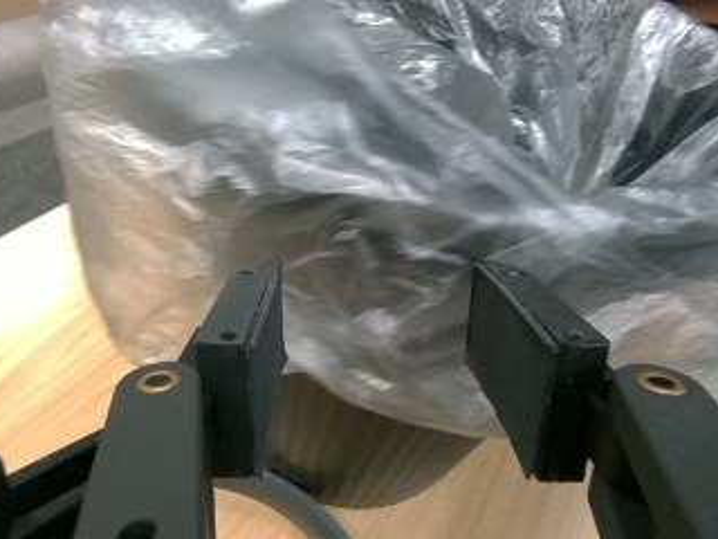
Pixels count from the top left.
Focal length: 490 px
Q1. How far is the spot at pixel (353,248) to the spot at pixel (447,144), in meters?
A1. 0.033 meters.

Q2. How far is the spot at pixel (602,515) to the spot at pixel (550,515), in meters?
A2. 0.313 meters.

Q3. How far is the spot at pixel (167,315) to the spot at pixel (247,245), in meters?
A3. 0.055 meters.

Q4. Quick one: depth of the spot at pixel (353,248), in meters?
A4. 0.122 meters.

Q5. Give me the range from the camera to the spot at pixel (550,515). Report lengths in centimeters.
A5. 33.6 centimeters.

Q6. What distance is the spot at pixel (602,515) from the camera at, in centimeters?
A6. 7.0 centimeters.

